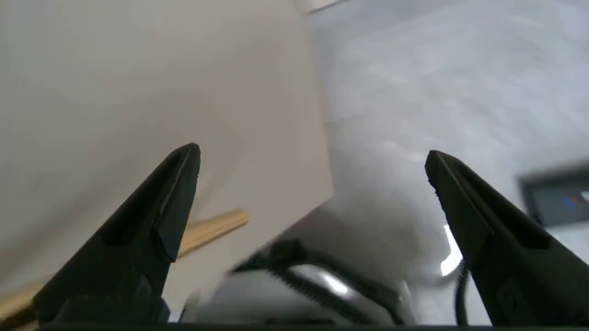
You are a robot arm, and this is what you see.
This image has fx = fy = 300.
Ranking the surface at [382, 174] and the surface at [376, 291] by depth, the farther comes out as the surface at [382, 174].
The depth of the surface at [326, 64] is 747 mm.
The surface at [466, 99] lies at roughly 655 mm from the camera.
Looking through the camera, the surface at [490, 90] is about 644 mm away.
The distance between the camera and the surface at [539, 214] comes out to 611 mm.
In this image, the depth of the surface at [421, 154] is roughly 676 mm.
